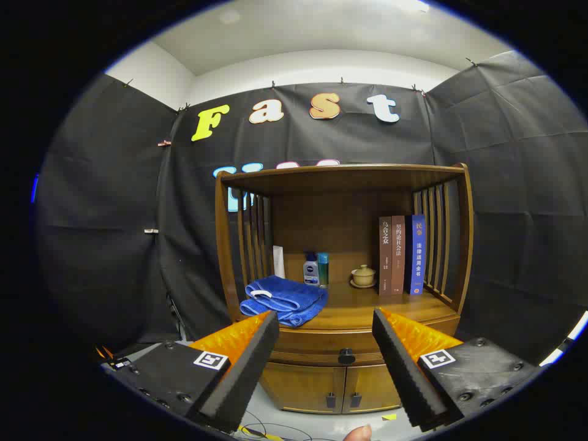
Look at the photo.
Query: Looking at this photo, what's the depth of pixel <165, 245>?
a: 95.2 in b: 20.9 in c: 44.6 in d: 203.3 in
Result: c
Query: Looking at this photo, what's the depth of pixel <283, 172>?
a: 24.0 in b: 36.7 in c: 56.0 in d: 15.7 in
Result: d
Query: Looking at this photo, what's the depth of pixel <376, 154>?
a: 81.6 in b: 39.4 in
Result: b
